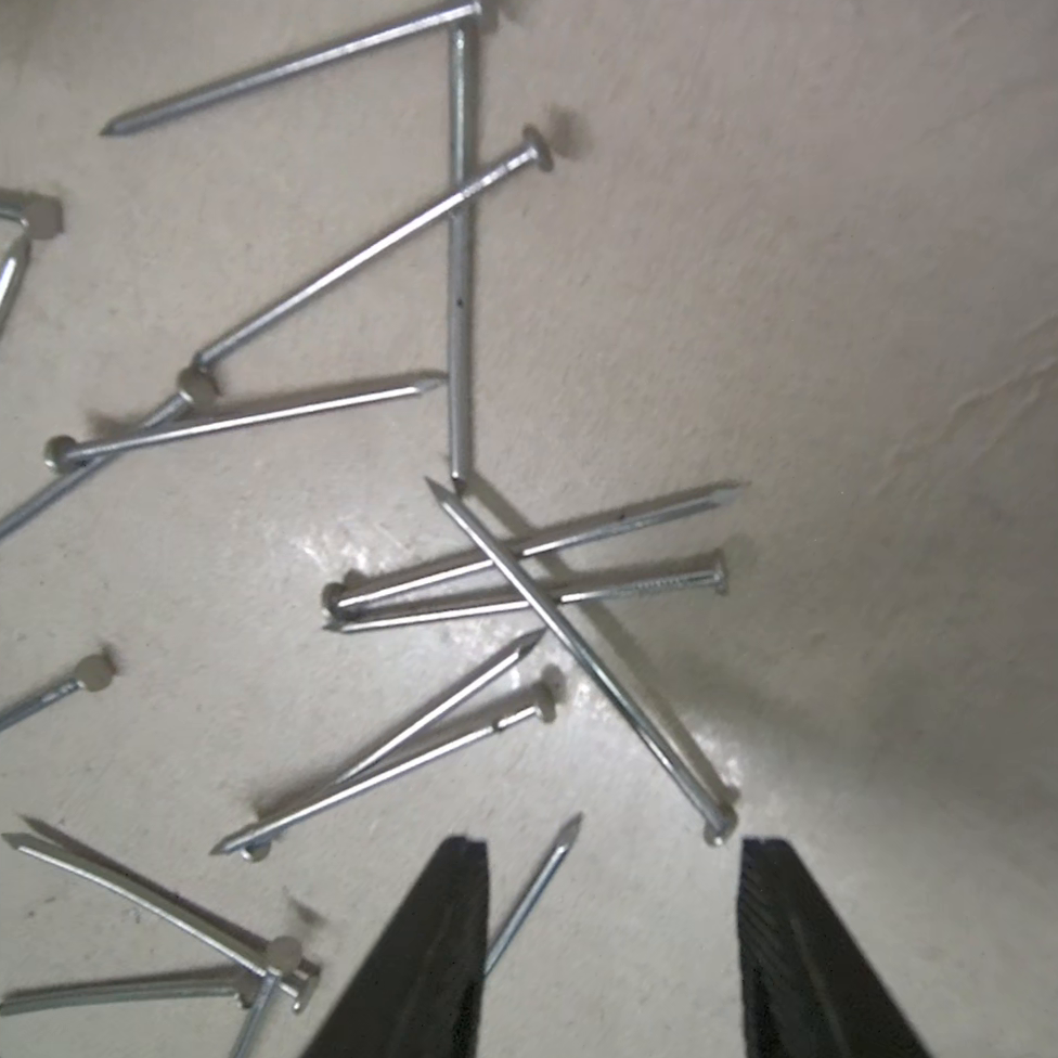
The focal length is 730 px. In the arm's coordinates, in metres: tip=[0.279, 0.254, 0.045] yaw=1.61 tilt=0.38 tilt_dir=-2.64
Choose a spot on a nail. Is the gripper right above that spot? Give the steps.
Nail: at (708, 796)
Going straight down, the gripper lands at: (649, 764)
Error right in the image ≈ 0.010 m
Error up in the image ≈ -0.003 m
Image right, in the arm's axes = (cos(yaw), sin(yaw)) = (cos(1.61), sin(1.61)) = (-0.039, 0.999)
Image up, in the arm's axes = (-sin(yaw), cos(yaw)) = (-0.999, -0.039)
Move = error right · image right + error up · image up = 0.010 · (-0.039, 0.999) + (-0.003) · (-0.999, -0.039) = (0.003, 0.010) m
New position = tip + move = (0.279, 0.254) + (0.003, 0.010) = (0.282, 0.264) m
Distance to move = √(0.003² + 0.010²) = 0.010 m
Lined up (within 0.02 m)? 0.010 < 0.02, so yes
